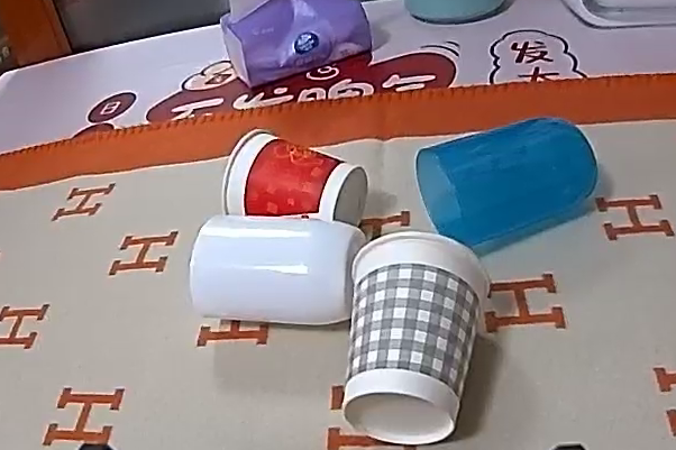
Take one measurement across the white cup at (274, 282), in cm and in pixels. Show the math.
Actual size ≈ 6.1 cm
Edges: (272, 323), (279, 217)
Apparent size = √((279 − 272)² + (323 − 217)²) = 106 px
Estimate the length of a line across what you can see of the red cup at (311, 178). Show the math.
Actual size ≈ 9.3 cm
Edges: (226, 171), (366, 183)
Apparent size = √((366 − 226)² + (183 − 171)²) = 141 px
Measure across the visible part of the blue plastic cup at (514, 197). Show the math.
Actual size ≈ 7.1 cm
Edges: (493, 129), (526, 236)
Apparent size = √((526 − 493)² + (236 − 129)²) = 112 px
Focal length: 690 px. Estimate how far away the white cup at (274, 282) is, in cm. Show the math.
Depth = focal length × actual size ÷ apparent size = 690 × 6.1 ÷ 106 = 39.7 cm
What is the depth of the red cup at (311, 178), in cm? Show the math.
Depth = focal length × actual size ÷ apparent size = 690 × 9.3 ÷ 141 = 45.5 cm
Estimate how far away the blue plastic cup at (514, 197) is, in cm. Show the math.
Depth = focal length × actual size ÷ apparent size = 690 × 7.1 ÷ 112 = 43.7 cm
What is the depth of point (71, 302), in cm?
47.4
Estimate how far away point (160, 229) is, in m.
0.52
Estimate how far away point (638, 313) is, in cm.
36.5
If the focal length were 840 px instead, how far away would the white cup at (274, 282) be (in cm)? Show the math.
Depth = focal length × actual size ÷ apparent size = 840 × 6.1 ÷ 106 = 48.3 cm
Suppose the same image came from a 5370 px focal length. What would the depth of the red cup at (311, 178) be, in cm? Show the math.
Depth = focal length × actual size ÷ apparent size = 5370 × 9.3 ÷ 141 = 354.2 cm
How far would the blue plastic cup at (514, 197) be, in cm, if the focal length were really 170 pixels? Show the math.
Depth = focal length × actual size ÷ apparent size = 170 × 7.1 ÷ 112 = 10.8 cm
